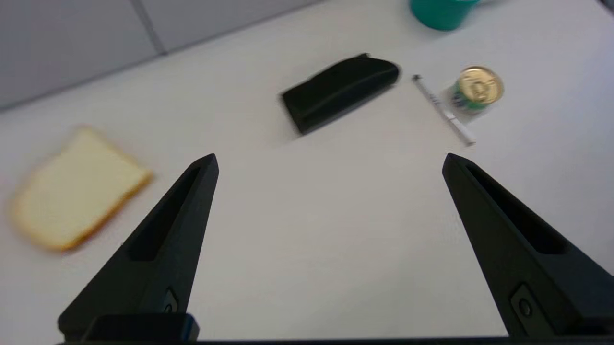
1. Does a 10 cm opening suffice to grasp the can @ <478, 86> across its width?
yes
